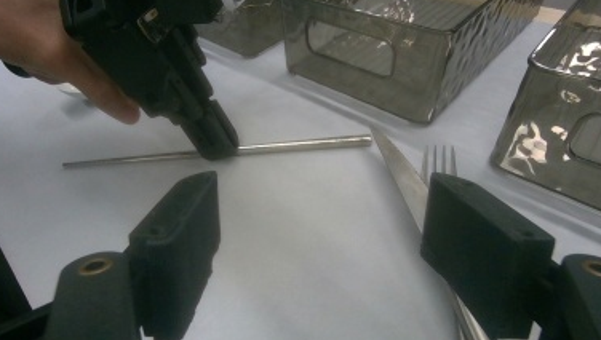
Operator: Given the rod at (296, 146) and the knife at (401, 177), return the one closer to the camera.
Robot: knife
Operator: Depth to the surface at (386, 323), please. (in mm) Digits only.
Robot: 172
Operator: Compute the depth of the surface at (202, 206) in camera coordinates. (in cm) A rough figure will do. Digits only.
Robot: 8
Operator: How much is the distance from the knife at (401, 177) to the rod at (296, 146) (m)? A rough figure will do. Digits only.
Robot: 0.08
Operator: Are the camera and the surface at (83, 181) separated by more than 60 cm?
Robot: no
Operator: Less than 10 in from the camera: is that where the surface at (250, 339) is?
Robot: yes
